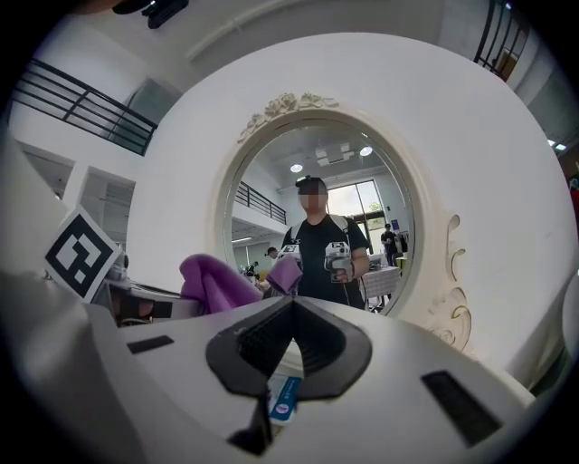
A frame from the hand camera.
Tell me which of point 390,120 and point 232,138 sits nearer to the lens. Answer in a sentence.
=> Between point 390,120 and point 232,138, the one that comes first in depth is point 390,120.
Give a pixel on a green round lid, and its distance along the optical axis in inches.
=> I can't spot any green round lid.
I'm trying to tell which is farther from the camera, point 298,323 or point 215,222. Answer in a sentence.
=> Of point 298,323 and point 215,222, the camera is farther from point 215,222.
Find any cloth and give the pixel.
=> 213,283
